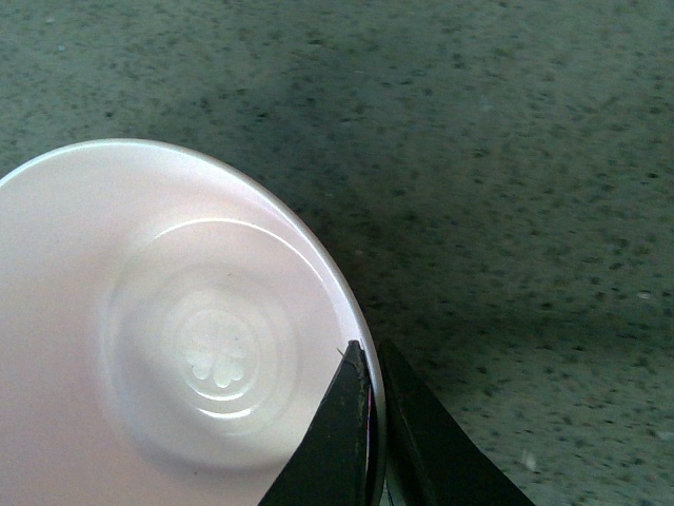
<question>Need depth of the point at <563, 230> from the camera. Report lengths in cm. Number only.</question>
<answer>12</answer>
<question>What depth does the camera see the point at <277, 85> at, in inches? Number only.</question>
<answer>6</answer>
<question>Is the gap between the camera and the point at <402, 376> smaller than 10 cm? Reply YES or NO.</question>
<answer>YES</answer>
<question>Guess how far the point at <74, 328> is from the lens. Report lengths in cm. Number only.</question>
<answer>14</answer>
